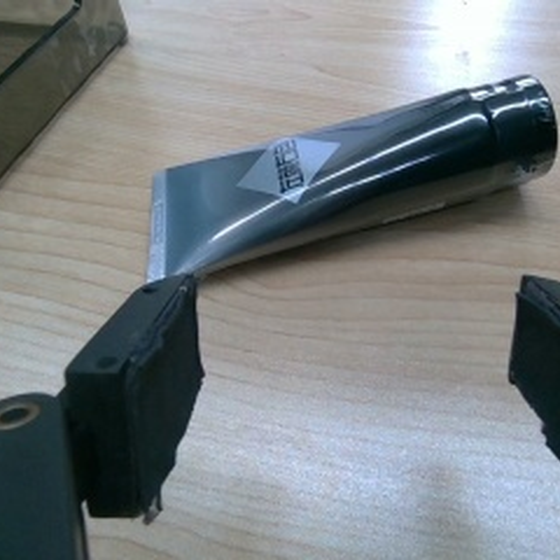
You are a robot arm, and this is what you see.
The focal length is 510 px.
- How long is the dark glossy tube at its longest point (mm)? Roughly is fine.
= 144
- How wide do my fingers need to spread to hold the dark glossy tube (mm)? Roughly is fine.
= 39
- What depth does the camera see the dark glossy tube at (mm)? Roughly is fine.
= 170
